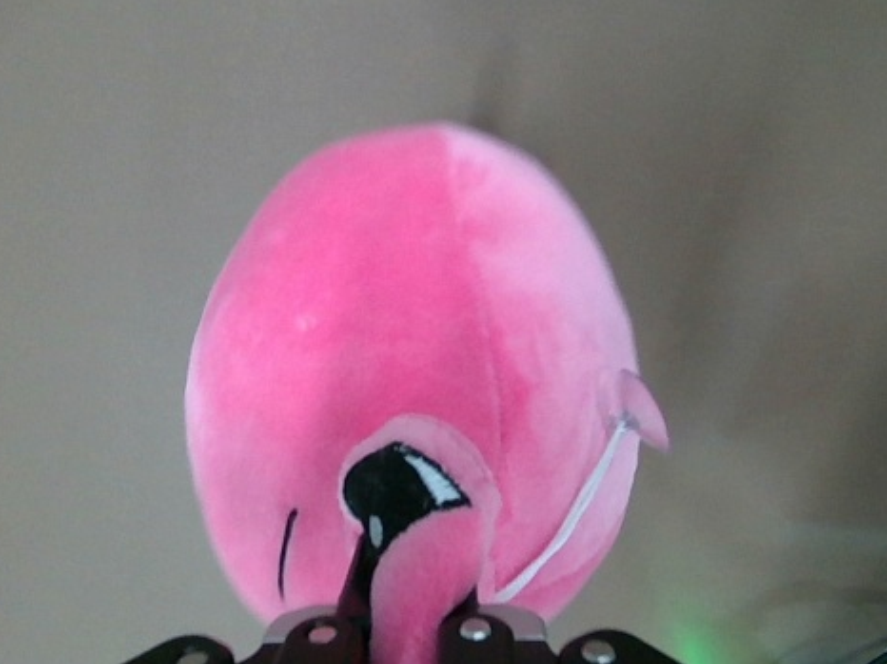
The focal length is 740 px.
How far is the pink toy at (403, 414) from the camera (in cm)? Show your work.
Actual span ≈ 12.0 cm
Edge pixels: (239, 591), (584, 221)
Apparent span = √((584 − 239)² + (591 − 221)²) = 506 px
Depth = focal length × actual span / apparent span = 740 × 12.0 / 506 = 17.5 cm
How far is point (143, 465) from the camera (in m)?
0.69
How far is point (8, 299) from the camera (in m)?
0.61
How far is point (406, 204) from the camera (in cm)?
18.3
